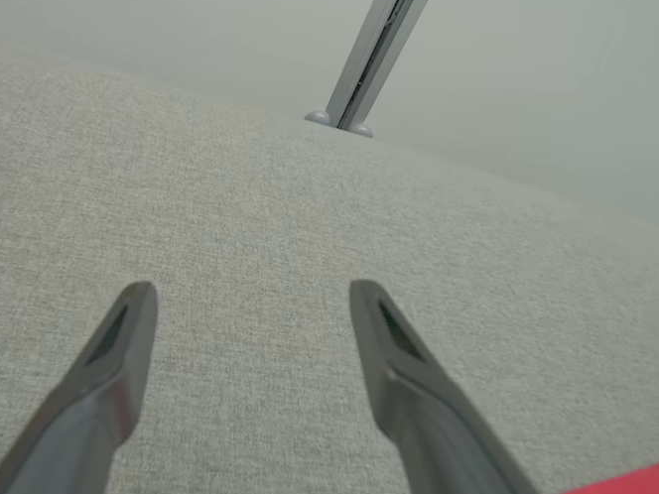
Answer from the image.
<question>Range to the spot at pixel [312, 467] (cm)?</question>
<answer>16.6cm</answer>
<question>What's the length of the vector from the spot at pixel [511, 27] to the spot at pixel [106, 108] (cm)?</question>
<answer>62.2cm</answer>
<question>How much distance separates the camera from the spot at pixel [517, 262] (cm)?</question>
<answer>32.8cm</answer>
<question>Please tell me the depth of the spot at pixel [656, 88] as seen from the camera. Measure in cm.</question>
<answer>81.7cm</answer>
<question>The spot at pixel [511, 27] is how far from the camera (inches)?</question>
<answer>28.3in</answer>
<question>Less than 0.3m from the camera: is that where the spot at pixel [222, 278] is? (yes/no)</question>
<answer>Yes</answer>
